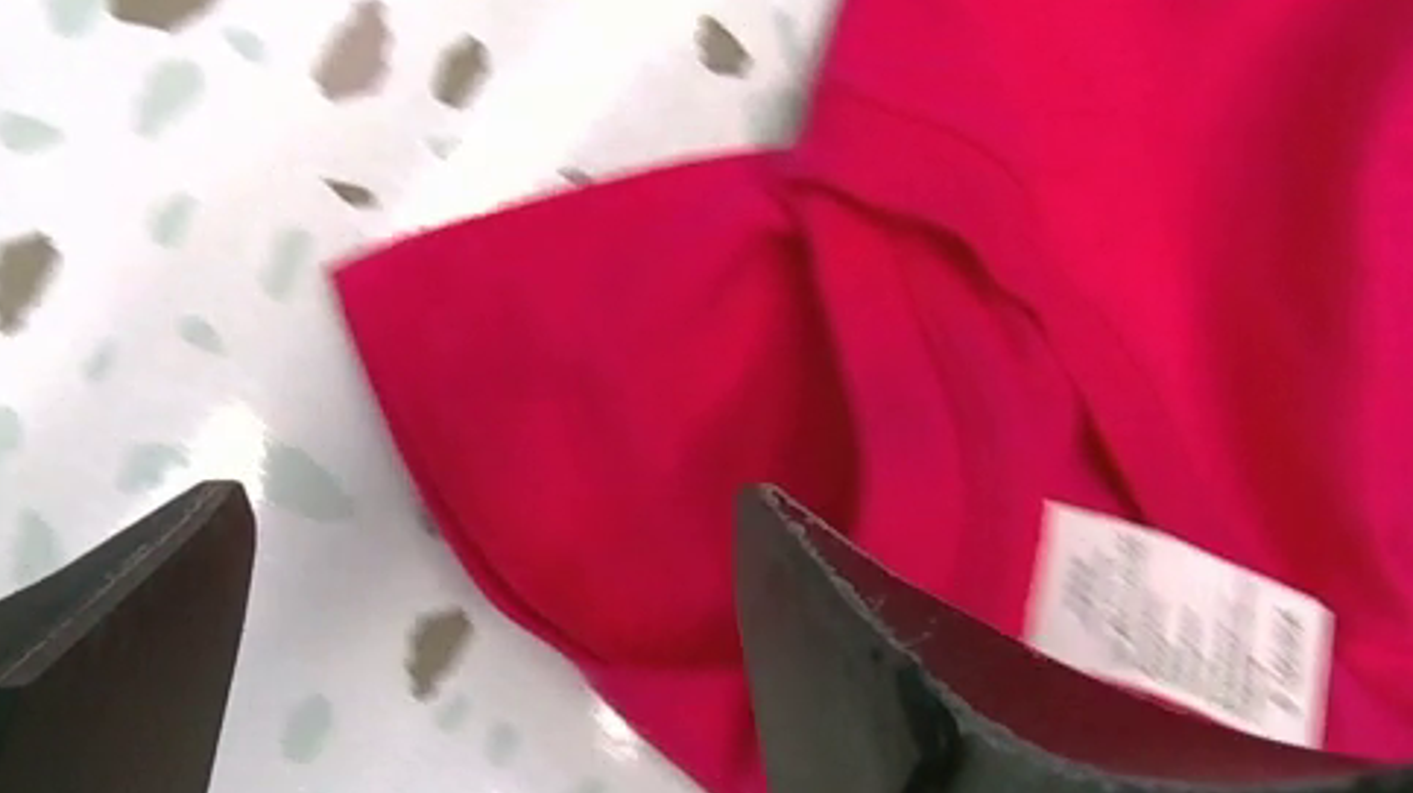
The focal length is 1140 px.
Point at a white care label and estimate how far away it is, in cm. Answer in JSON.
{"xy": [1133, 607], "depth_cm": 16.9}
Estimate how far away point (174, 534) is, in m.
0.119
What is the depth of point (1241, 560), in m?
0.210
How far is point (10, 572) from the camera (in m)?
0.217
